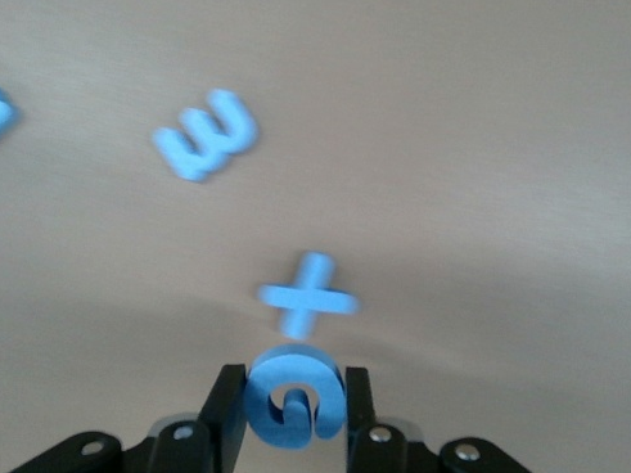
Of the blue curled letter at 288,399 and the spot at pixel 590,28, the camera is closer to the blue curled letter at 288,399.
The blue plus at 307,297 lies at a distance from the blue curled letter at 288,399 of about 6 cm.
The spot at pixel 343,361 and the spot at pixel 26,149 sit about 16 cm from each other.
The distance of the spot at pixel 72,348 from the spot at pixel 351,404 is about 14 cm.
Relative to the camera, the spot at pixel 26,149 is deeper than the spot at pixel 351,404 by 7 cm.
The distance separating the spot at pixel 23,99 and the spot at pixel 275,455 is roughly 19 cm.
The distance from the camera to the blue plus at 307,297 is 21 cm.
